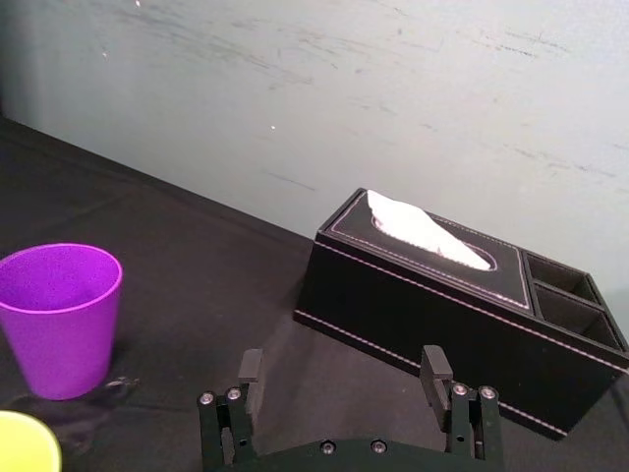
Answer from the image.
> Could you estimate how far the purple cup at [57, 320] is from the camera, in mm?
199 millimetres
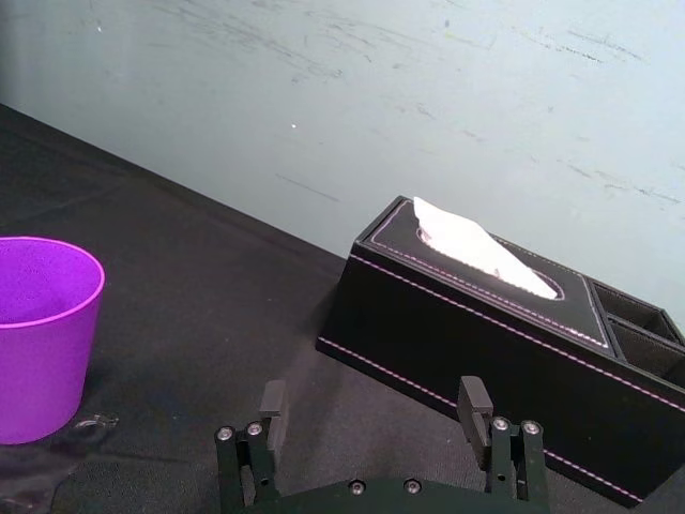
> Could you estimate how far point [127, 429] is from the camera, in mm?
218 millimetres
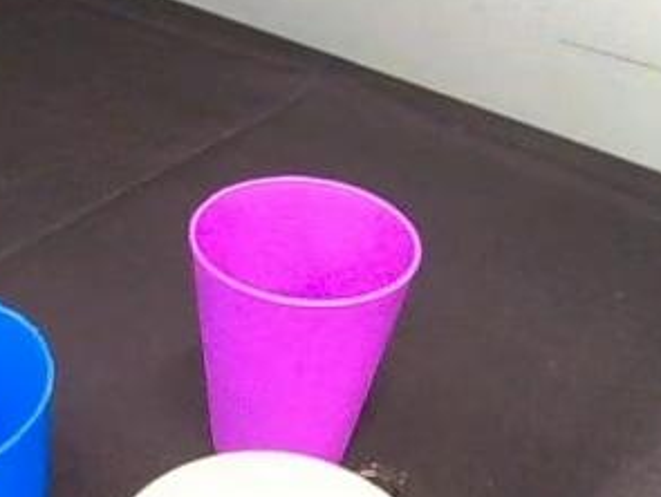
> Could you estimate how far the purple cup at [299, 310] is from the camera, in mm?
226 millimetres
